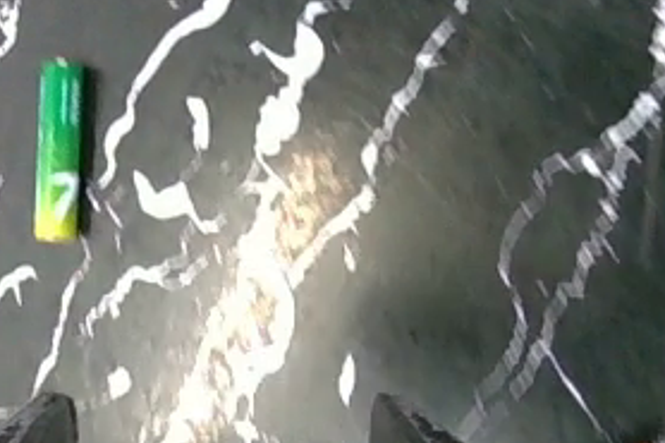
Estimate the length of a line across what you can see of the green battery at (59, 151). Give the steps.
True size: about 4.3 cm
Edges: (55, 241), (63, 64)
Size in the image = sqrt((63 - 55)^2 + (241 - 64)^2) = 177 px
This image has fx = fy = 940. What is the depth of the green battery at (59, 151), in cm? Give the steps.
Distance = focal length * true size / size in the image = 940 * 4.3 / 177 = 22.8 cm
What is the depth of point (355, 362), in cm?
21.5
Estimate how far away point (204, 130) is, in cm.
22.2
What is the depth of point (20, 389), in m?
0.25
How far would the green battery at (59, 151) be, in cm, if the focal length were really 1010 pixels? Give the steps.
Distance = focal length * true size / size in the image = 1010 * 4.3 / 177 = 24.5 cm
